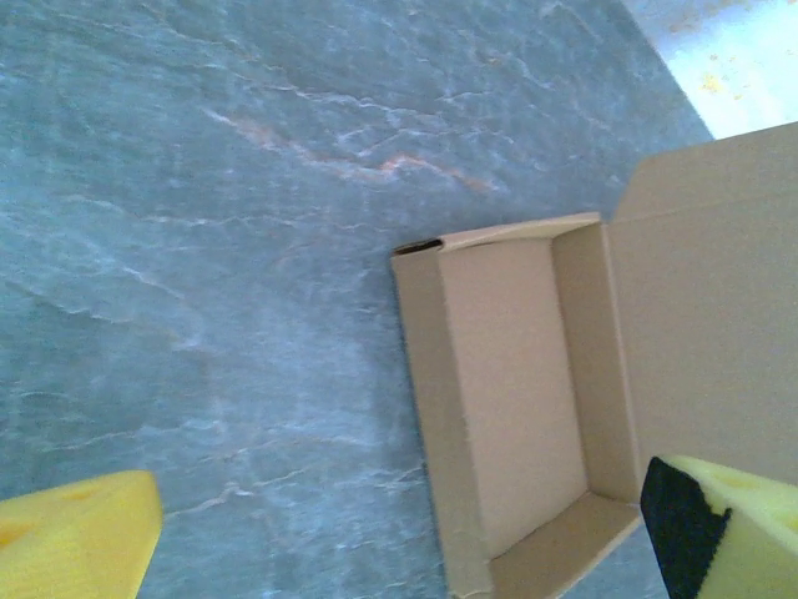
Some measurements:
| the box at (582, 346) lateral displacement from the jaws | 13 centimeters right |
| the box forward separation from the gripper tips along the gripper's axis | 23 centimeters |
